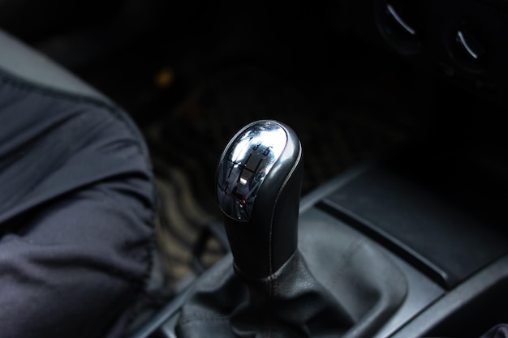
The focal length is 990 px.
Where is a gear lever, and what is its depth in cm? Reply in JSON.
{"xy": [260, 196], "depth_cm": 58.7}
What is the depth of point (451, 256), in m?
0.747
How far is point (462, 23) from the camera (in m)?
0.753
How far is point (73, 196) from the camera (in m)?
0.762
